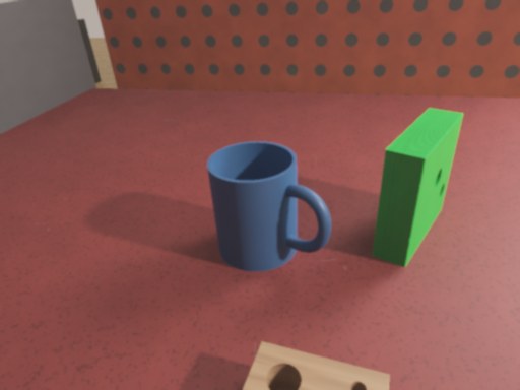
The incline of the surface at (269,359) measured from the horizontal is 0 degrees.
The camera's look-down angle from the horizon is 32 degrees.
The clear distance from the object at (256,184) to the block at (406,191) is 4.5 cm.
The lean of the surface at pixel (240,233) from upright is 0 degrees.
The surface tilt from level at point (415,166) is 90 degrees.
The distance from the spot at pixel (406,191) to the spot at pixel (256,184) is 11.0 cm.
